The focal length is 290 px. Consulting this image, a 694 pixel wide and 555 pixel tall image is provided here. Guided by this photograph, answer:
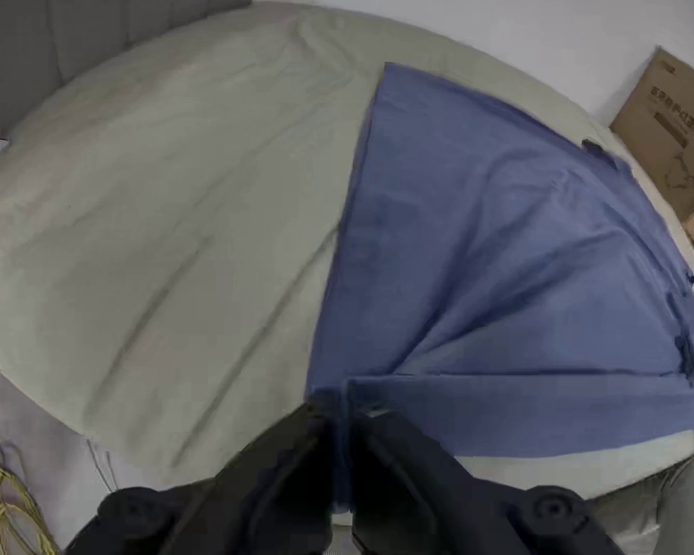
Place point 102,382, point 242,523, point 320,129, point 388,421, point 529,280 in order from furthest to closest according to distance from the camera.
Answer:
point 320,129
point 529,280
point 102,382
point 388,421
point 242,523

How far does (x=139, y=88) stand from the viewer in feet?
0.77

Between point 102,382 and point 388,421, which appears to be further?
point 102,382

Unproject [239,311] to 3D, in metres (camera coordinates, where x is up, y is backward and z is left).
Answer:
(-0.017, -0.138, 0.053)

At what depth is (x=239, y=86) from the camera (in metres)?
0.26

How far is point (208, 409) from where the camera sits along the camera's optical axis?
0.11 metres

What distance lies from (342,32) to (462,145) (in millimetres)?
431

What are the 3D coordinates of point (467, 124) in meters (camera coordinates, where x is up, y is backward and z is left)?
(0.180, -0.299, -0.143)

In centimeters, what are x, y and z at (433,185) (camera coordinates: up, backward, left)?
(7.2, -21.8, -6.8)

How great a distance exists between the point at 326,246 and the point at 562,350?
0.558ft

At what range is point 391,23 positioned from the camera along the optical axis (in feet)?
2.19

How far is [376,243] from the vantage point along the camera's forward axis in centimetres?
17.9

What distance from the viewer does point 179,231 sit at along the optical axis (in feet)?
0.51

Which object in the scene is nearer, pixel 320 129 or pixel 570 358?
pixel 570 358

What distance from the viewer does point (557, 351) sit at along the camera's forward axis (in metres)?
0.16

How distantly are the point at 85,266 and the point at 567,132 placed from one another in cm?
74.3

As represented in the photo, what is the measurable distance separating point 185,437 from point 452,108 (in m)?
0.41

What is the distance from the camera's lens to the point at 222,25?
0.42 m

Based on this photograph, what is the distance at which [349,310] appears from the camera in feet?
0.50

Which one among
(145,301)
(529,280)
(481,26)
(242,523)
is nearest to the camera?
(242,523)

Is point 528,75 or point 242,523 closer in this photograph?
point 242,523

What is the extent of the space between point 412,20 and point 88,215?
3.605 ft

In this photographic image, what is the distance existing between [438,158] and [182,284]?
0.741ft
